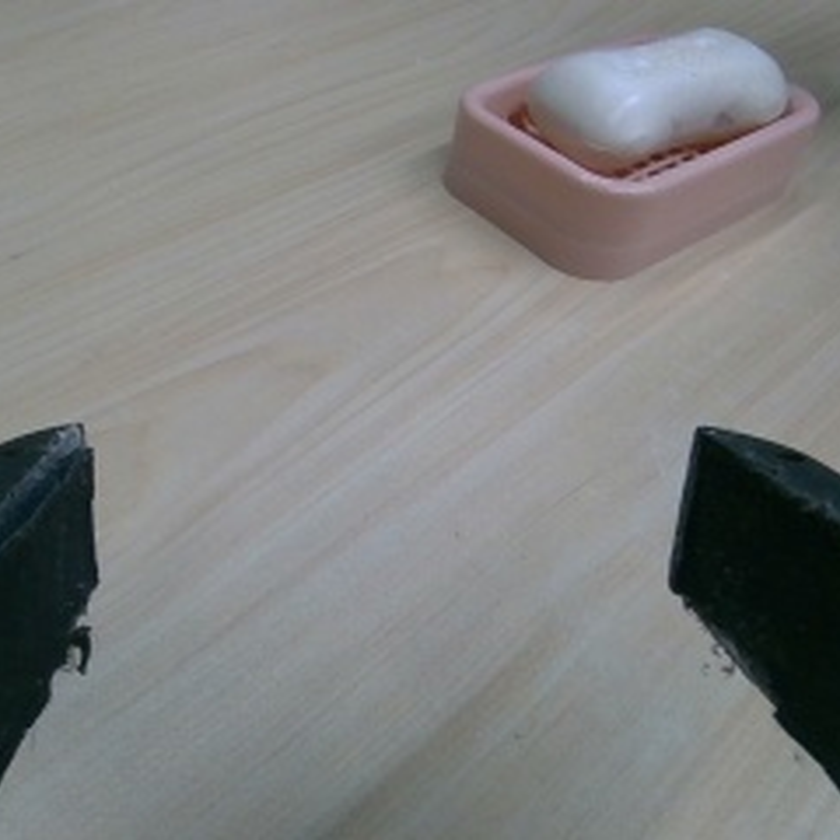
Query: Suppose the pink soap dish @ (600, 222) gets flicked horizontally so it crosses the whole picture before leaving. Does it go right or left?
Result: left
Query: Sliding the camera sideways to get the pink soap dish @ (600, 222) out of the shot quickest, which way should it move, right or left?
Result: left
